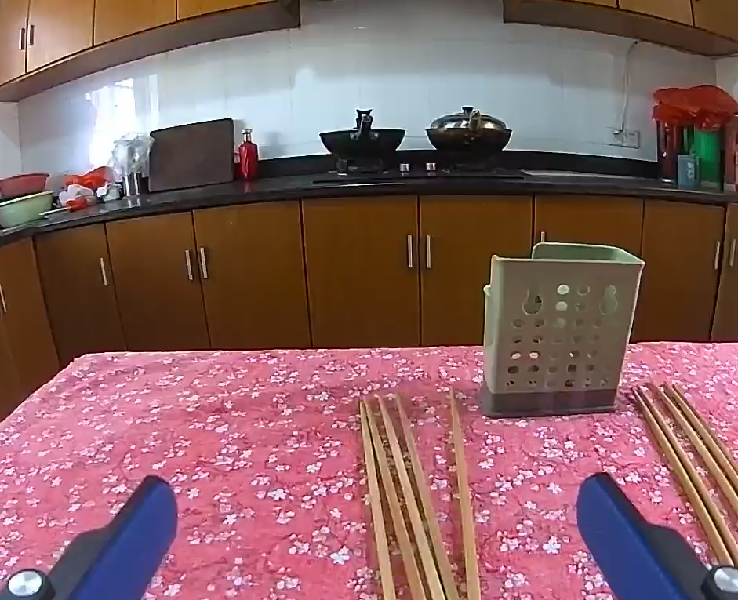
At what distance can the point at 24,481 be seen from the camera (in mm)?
314

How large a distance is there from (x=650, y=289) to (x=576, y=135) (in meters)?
0.822

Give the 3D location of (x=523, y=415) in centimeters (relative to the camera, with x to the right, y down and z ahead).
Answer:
(13.8, 10.1, 40.6)

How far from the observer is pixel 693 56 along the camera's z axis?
178.7cm

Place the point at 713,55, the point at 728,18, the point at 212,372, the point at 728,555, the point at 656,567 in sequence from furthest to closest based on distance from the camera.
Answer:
the point at 713,55, the point at 728,18, the point at 212,372, the point at 728,555, the point at 656,567

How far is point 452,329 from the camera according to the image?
1.659 m

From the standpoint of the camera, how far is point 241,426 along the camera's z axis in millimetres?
413

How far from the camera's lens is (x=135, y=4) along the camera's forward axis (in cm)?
154.9

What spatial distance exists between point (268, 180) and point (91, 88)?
3.983ft

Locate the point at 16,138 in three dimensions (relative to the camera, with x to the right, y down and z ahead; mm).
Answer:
(-1974, -964, 2069)

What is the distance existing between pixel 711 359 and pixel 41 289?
2.182m

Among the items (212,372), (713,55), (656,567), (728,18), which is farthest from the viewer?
(713,55)

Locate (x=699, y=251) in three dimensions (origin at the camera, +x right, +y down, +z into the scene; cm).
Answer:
(124.2, -21.5, 150.7)

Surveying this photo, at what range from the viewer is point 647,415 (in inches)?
15.03

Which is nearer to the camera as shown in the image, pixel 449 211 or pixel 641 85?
pixel 449 211

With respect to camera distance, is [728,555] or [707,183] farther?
[707,183]

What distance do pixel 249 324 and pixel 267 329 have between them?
2.72 inches

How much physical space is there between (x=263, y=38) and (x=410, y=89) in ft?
2.328

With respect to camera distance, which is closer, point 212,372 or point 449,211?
point 212,372

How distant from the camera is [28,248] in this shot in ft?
5.332

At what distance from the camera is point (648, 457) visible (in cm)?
32.8

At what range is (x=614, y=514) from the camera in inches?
3.39

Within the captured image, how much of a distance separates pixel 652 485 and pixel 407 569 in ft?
0.648
